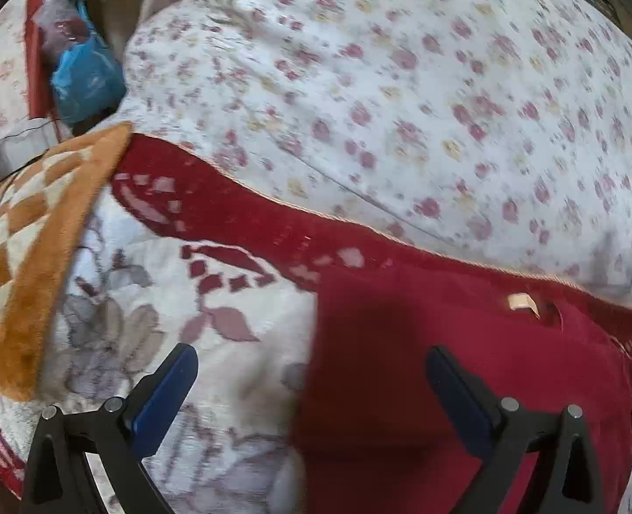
Could you check if point (x=261, y=414) is closer to the camera than 7 centimetres?
No
Is point (x=389, y=274) in front of point (x=248, y=463), as seen from the camera?
No
Please tell me the depth of point (x=113, y=347) as seen from the camera.
Approximately 20.1 centimetres
For this image, is the camera closer to point (x=199, y=287) or not, when compared with point (x=355, y=125)?
Yes
Please estimate how far point (x=199, y=287) lies from point (x=248, y=463).
Approximately 18.9 centimetres
Distance from point (x=261, y=414) to point (x=168, y=241)?
Approximately 22.1 centimetres
Tell me how far into the scene point (x=168, y=241) sits, measured from the camera.
Approximately 28.0 centimetres
